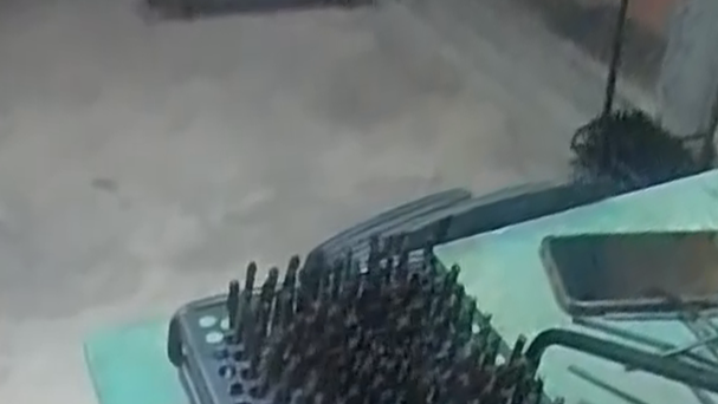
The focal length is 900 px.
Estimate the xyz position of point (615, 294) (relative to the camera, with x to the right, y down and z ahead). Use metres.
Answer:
(0.174, 0.063, 0.601)

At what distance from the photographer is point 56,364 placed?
4.386ft

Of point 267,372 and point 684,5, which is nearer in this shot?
point 267,372

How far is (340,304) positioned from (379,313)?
2.2 cm

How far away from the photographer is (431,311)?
0.42 meters

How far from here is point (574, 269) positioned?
617 mm

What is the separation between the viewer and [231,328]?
0.43 meters

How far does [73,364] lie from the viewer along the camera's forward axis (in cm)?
131.5

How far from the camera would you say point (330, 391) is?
1.300 ft

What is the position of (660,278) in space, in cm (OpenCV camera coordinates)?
(21.2, 5.4, 62.2)

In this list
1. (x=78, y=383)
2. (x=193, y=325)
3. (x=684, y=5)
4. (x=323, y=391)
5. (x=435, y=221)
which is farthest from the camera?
(x=684, y=5)

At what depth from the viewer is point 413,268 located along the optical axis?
445 millimetres

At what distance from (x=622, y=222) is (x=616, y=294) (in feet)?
0.29

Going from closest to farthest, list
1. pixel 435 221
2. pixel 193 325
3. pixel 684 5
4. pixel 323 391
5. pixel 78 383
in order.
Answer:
1. pixel 323 391
2. pixel 193 325
3. pixel 435 221
4. pixel 78 383
5. pixel 684 5

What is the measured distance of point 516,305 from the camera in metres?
0.59

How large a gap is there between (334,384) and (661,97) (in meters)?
1.30

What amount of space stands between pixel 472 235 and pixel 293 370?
0.911 feet

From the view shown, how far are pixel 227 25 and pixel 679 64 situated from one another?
897mm

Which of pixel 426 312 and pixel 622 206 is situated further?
pixel 622 206

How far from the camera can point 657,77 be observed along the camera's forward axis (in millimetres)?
1555

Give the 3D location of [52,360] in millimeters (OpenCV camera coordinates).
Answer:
(-439, 229, 1341)

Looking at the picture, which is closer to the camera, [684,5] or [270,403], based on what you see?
[270,403]

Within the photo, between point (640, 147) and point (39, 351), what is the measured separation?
1042 millimetres
